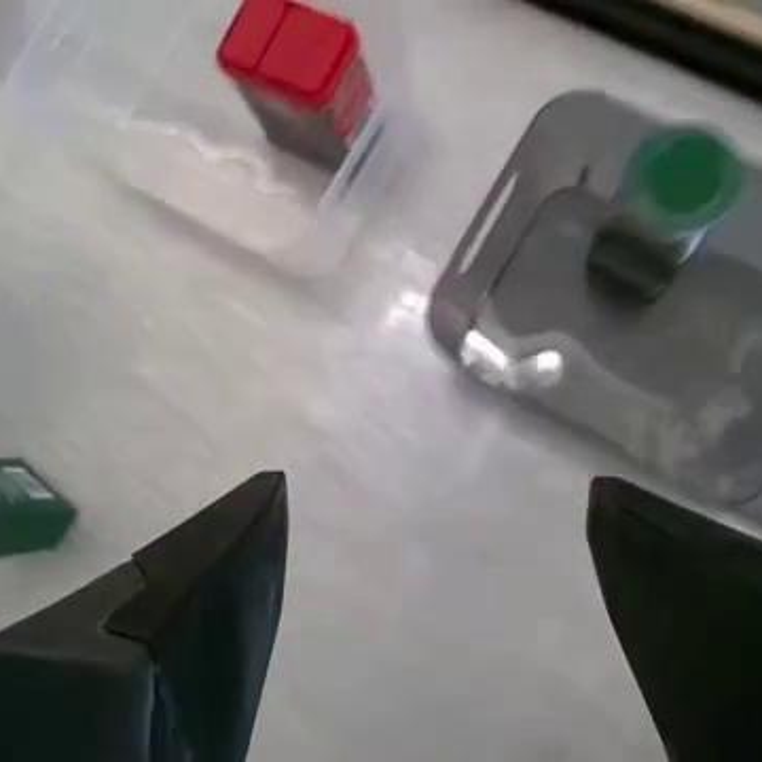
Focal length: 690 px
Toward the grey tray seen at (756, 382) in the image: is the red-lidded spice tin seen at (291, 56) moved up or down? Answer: down
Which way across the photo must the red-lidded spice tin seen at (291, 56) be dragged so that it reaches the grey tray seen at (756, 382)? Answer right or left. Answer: right
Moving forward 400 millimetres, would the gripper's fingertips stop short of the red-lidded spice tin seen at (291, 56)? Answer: no
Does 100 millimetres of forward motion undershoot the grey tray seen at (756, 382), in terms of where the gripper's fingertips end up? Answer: yes
